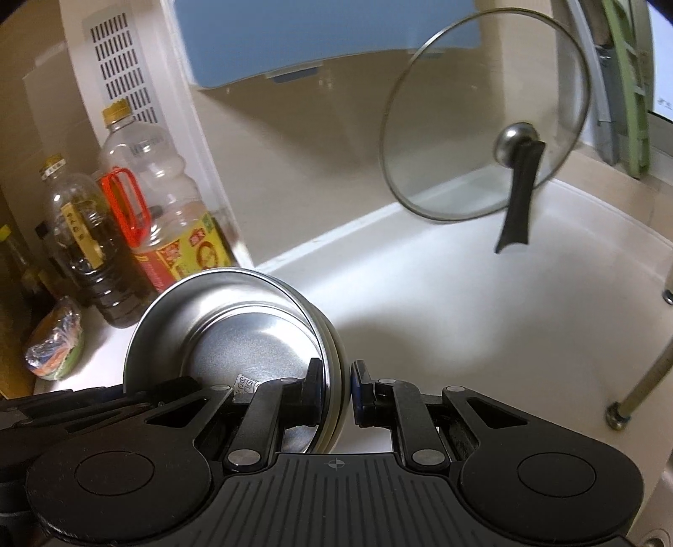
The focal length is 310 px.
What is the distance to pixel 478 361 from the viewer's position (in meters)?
0.28

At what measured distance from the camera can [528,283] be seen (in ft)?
1.10

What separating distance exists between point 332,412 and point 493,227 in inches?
16.98

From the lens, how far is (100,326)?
44.8cm

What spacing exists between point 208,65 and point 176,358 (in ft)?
0.64

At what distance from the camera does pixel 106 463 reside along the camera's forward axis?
0.145ft

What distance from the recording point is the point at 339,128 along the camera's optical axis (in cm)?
31.7

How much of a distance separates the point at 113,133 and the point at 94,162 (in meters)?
0.18

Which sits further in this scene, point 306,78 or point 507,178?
point 507,178

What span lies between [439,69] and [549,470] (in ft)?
1.46

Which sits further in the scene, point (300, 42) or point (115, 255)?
point (115, 255)

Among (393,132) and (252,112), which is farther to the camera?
(393,132)

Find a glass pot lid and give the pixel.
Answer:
(483, 139)

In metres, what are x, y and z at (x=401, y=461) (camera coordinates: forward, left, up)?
(0.056, -0.014, -0.035)

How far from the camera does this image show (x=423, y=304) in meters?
0.35

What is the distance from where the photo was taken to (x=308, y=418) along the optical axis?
3.62 inches

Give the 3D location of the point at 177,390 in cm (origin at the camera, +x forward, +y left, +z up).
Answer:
(14.0, 7.9, -5.1)

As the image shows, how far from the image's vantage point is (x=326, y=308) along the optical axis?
14.66 inches
